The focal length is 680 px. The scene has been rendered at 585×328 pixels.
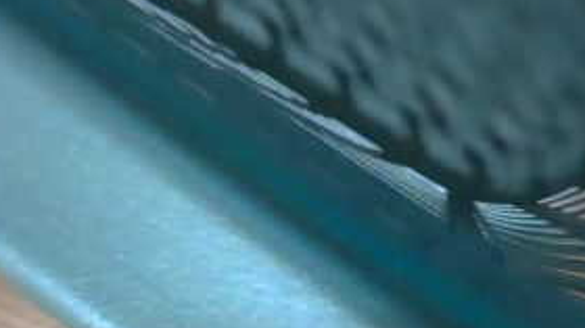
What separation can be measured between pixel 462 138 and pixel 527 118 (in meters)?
0.029

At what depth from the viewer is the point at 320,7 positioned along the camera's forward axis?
306 millimetres

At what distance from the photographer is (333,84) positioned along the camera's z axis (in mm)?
301

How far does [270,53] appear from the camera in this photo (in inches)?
12.15

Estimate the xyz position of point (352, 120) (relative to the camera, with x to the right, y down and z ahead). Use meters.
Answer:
(0.027, -0.019, 0.297)

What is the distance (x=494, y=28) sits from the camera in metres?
0.288

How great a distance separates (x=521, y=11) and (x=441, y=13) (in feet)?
0.110

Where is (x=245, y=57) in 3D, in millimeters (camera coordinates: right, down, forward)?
(-19, -46, 311)

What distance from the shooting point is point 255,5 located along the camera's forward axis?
1.025 feet

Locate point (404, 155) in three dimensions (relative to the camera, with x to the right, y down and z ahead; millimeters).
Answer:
(49, -3, 291)

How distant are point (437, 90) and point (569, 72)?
5.6 centimetres

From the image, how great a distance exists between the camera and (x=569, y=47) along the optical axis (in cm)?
28.1

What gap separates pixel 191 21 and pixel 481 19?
0.128 meters

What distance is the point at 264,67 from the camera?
30.9 cm

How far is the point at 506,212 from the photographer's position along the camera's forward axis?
0.910 ft

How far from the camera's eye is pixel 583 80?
0.278 meters
